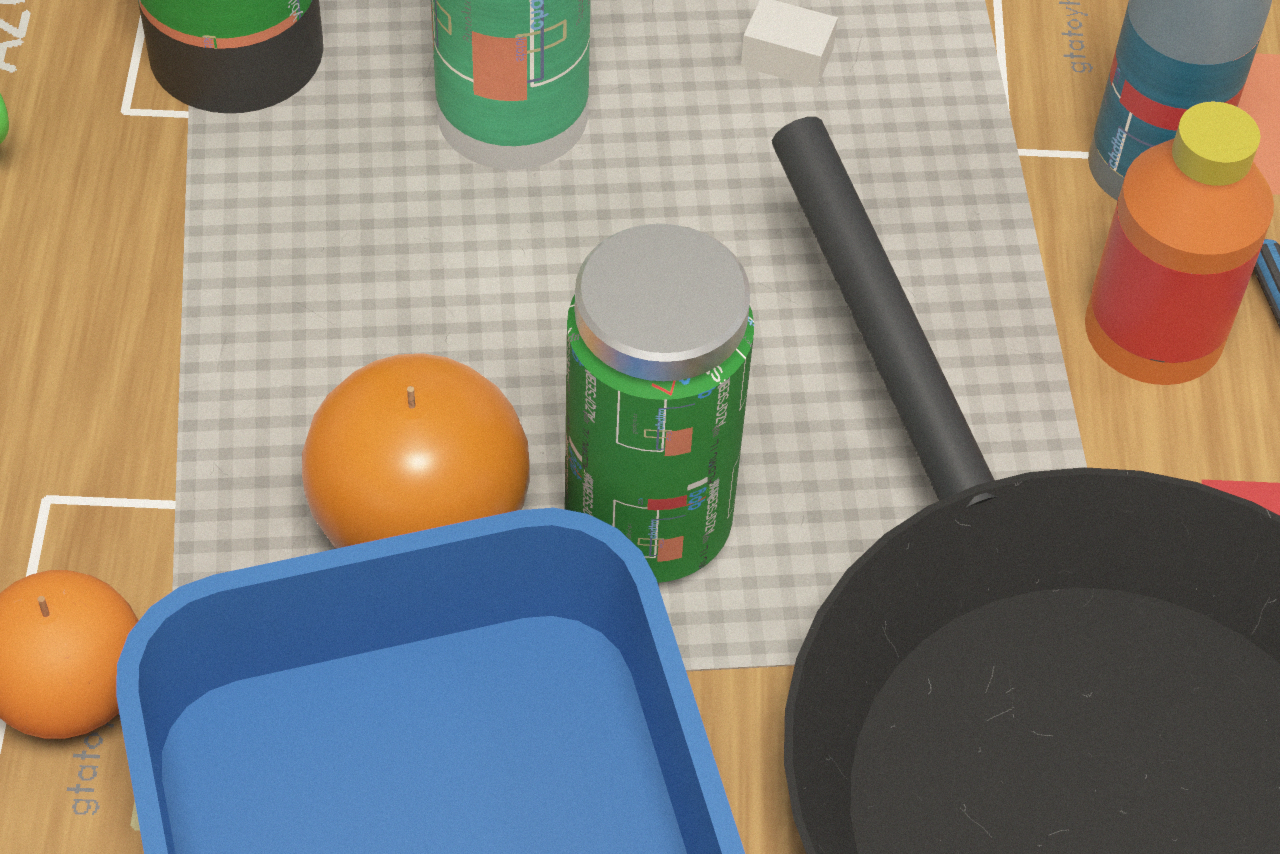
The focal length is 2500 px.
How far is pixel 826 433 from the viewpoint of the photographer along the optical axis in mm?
984

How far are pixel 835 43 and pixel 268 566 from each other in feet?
1.28

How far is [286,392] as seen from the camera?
98.8 cm

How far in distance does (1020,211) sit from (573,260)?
19.1 cm

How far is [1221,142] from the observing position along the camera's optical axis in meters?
0.92

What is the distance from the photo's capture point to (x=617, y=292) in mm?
839

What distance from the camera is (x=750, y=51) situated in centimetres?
108.7

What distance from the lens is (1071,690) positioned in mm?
916

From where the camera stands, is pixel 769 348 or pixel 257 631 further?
pixel 769 348

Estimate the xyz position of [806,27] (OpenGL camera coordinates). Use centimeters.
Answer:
(7.2, 17.3, -108.4)

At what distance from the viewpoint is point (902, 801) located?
2.914 feet

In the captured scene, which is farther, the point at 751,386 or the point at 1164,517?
the point at 751,386

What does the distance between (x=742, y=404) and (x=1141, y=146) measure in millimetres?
253

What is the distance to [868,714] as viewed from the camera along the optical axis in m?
0.91

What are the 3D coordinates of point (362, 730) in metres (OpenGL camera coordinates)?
(-0.100, -0.109, -0.899)

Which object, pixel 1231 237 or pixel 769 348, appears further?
pixel 769 348

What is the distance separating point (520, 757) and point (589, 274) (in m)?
0.18
